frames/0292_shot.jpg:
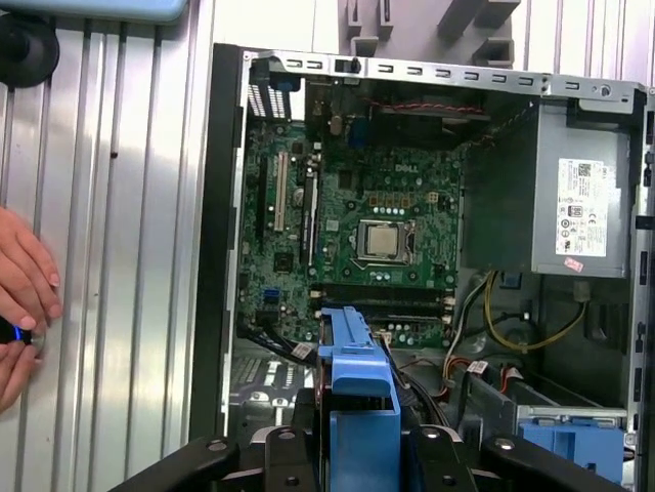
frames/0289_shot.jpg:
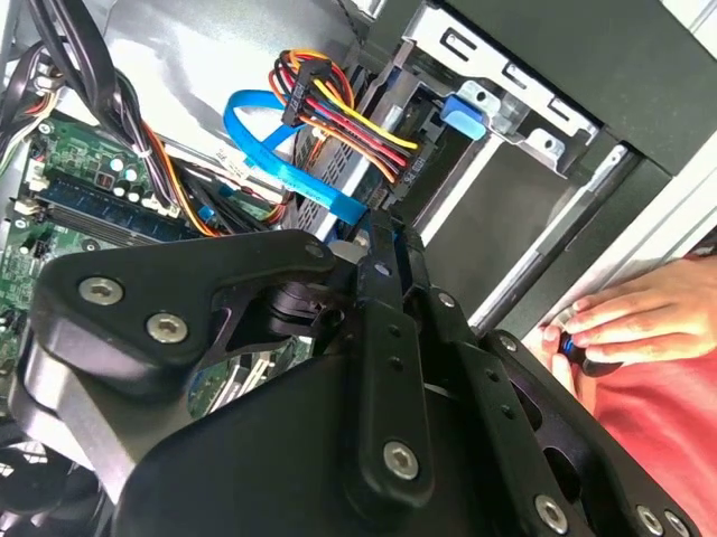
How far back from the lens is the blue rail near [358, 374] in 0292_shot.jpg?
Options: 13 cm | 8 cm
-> 13 cm
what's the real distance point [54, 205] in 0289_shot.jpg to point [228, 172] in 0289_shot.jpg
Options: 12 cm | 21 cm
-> 12 cm
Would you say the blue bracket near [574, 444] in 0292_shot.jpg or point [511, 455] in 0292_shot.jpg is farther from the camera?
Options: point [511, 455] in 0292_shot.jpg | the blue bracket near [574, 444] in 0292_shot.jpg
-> the blue bracket near [574, 444] in 0292_shot.jpg
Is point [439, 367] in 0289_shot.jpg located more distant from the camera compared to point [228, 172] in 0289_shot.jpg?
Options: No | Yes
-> No
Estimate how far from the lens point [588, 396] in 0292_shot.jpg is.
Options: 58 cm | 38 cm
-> 38 cm
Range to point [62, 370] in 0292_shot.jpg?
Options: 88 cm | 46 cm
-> 46 cm
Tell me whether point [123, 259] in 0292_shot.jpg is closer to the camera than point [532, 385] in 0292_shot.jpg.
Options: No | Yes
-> No
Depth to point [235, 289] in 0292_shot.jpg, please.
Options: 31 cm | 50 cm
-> 31 cm
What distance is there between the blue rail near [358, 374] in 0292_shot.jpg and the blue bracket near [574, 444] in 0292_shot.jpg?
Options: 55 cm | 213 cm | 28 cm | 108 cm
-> 28 cm
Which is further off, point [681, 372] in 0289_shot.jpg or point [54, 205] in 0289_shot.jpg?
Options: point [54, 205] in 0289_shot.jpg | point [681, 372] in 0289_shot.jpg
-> point [681, 372] in 0289_shot.jpg
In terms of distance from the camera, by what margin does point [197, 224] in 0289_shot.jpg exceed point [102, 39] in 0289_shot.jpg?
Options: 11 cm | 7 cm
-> 11 cm
